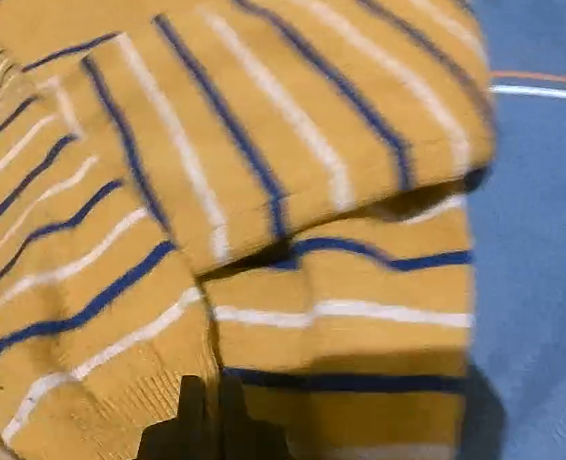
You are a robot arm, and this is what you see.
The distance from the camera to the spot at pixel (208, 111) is 15.2 cm.
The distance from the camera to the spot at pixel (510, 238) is 13.1 cm.
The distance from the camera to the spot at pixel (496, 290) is 12.5 cm.
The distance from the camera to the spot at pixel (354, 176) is 12.8 cm.
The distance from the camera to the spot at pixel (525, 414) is 10.7 cm.
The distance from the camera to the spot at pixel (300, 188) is 13.0 cm.
